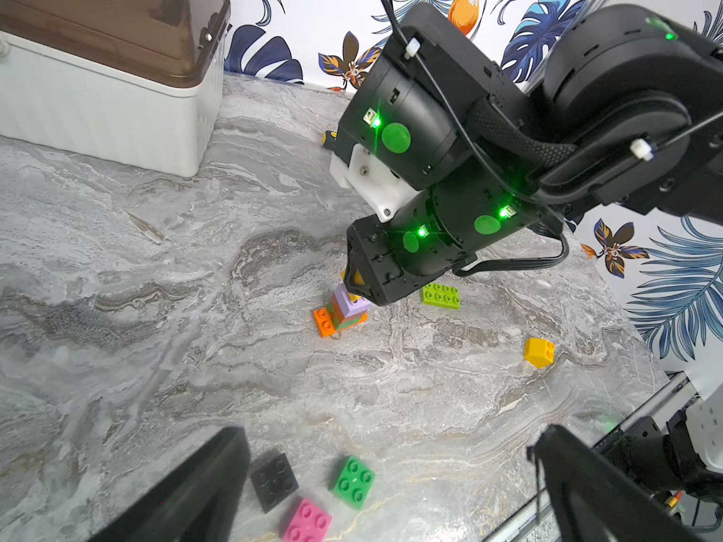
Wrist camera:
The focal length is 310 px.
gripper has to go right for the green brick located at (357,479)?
No.
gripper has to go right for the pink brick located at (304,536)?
No.
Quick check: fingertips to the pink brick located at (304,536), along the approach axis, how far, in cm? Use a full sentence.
The pink brick located at (304,536) lies ahead of the gripper tips, along the gripper axis, by 8.2 cm.
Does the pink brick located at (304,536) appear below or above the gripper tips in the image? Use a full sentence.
In the image, the pink brick located at (304,536) is below the gripper tips.
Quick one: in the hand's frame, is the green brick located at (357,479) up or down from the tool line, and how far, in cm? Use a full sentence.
For the arm to point straight at the green brick located at (357,479), its up/down shift in gripper coordinates is 22.3 cm down.
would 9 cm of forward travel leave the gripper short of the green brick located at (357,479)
Yes.
